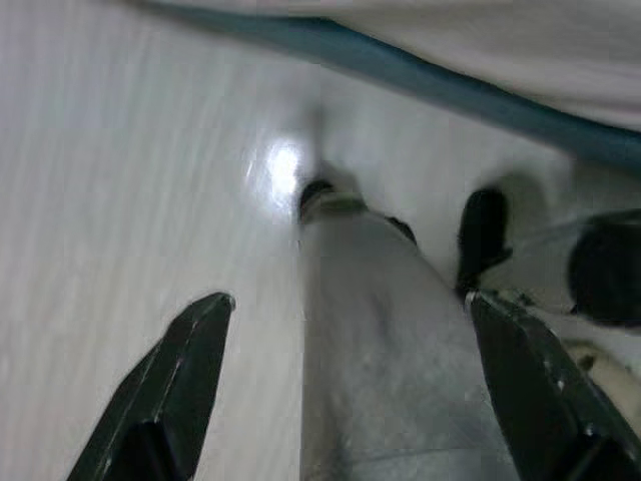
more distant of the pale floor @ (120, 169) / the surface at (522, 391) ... the pale floor @ (120, 169)
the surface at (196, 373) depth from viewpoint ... 8.5 centimetres
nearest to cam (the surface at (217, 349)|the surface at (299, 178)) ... the surface at (217, 349)
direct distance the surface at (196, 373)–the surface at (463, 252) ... 56.4 centimetres
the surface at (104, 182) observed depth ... 59.2 centimetres
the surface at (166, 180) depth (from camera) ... 59.1 centimetres
